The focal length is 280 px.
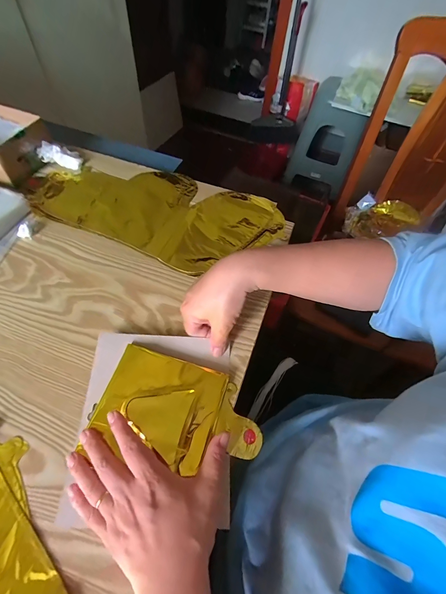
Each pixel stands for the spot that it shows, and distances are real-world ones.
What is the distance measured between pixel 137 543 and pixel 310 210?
0.918 metres

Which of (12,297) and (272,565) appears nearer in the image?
(272,565)

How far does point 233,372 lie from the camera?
0.351 metres

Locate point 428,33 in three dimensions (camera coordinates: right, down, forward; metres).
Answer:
(0.492, -0.633, 0.677)

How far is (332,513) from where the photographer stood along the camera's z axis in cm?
23.2

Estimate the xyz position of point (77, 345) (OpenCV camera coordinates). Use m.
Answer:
(-0.186, 0.062, 0.362)

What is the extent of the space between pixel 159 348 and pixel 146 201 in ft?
0.964

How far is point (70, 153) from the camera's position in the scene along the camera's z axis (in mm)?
562

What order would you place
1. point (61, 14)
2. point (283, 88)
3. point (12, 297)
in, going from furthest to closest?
point (283, 88) → point (61, 14) → point (12, 297)

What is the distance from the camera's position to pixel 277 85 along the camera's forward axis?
1.766m

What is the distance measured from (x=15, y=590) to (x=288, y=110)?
2255 mm

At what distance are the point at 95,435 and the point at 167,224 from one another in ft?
1.071

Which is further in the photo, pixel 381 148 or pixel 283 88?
pixel 283 88

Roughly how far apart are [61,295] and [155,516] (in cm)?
30.3

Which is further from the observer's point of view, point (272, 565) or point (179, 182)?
point (179, 182)

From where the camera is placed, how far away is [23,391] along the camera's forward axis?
329 mm

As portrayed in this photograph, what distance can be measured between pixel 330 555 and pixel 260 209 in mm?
468

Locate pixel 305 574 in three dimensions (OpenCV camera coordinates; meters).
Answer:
(0.063, 0.211, 0.215)

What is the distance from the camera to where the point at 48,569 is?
246 millimetres

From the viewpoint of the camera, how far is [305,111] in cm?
191.8

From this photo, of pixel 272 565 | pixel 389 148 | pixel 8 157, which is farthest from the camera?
pixel 389 148

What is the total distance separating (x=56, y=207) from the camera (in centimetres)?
49.5

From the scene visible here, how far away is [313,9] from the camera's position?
1.363 metres
